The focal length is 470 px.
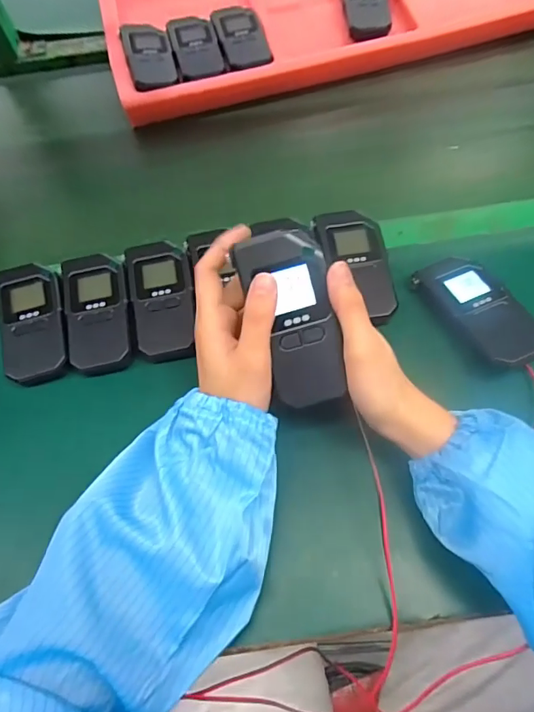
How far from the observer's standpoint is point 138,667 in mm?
267

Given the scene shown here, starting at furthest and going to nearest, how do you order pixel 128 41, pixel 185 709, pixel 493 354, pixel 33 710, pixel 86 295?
pixel 128 41
pixel 185 709
pixel 86 295
pixel 493 354
pixel 33 710

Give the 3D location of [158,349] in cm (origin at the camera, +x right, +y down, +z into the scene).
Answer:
(-9.5, -0.5, 40.6)

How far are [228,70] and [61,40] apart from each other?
0.246 meters

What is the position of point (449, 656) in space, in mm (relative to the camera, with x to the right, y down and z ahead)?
(162, 265, 413)

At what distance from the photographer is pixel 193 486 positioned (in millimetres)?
303

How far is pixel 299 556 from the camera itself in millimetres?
350

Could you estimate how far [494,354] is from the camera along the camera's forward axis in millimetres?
367

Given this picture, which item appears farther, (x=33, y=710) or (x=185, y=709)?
(x=185, y=709)

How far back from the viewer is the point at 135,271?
0.426 meters

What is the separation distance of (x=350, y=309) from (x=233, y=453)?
0.119 meters

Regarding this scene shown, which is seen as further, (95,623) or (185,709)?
(185,709)

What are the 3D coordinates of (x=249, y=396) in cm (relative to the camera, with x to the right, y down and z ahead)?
(-1.1, 2.6, 30.5)

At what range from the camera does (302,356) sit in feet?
1.037

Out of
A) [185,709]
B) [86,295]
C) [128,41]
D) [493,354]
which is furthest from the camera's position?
[128,41]

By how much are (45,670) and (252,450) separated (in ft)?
0.542

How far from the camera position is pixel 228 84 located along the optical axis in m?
0.569

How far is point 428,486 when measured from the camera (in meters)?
0.311

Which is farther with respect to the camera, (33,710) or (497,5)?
(497,5)

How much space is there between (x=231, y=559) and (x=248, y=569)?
0.055 ft

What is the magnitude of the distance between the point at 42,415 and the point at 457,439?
1.349 ft

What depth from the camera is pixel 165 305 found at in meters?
0.415

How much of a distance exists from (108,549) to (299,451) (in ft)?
0.510
